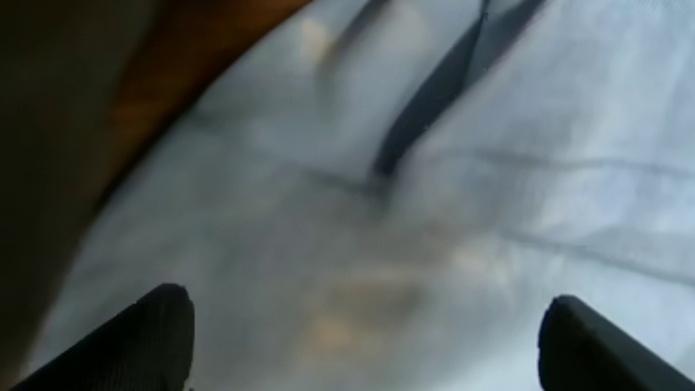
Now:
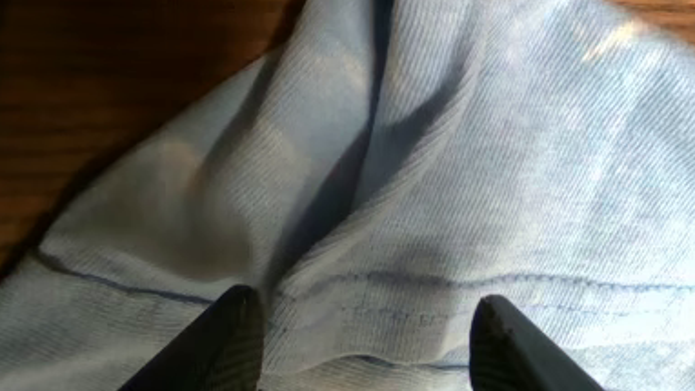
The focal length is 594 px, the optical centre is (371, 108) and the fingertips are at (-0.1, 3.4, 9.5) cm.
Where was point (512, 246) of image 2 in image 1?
[600, 132]
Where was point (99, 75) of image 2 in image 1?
out of view
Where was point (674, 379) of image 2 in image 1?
out of view
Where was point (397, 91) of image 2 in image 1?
out of view
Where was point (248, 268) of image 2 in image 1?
[369, 133]
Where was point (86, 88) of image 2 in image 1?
out of view
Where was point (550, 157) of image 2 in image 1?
[636, 50]
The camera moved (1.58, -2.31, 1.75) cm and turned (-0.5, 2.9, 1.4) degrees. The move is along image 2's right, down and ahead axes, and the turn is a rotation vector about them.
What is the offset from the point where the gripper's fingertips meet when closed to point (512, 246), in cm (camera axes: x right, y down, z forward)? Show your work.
Match in image 1: (600, 132)
Lens distortion: small
Without the rotation = (600, 132) rotated by (0.5, -2.9, -1.4) degrees = (566, 121)
Parallax in y = 121 - 246 = -125 px
Pixels from centre = 121 - 108 = 13 px
Depth = (focal length · move down - pixels from centre · move ahead) / parallax = (594 · (-2.31) - 13 · 1.75) / (-125) = (-1372.14 - 22.75) / (-125) = -1394.89 / (-125) = 11.2 cm
Right of the camera = (x - centre x) · depth / focal length = (512 - 371) · 11.2 / 594 = 2.7 cm
Down from the camera = (y - centre y) · depth / focal length = (246 - 108) · 11.2 / 594 = 2.6 cm
From the fingertips = (right, down, depth) - fingertips = (2.7, 2.6, 11.2) - (-0.1, 3.4, 9.5) = (2.8, -0.8, 1.7) cm
Would the fingertips close on that exact spot? no
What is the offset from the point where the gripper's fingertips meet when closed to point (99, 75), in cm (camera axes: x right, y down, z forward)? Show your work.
Match in image 1: out of view, so can't triangulate
Estimated depth ≈ 9.8 cm
Right of the camera = (x - centre x) · depth / focal length = (99 - 371) · 9.8 / 594 = -4.5 cm
Down from the camera = (y - centre y) · depth / focal length = (75 - 108) · 9.8 / 594 = -0.5 cm
From the fingertips = (right, down, depth) - fingertips = (-4.5, -0.5, 9.8) - (-0.1, 3.4, 9.5) = (-4.4, -3.9, 0.3) cm
Would the fingertips close on that exact spot? no
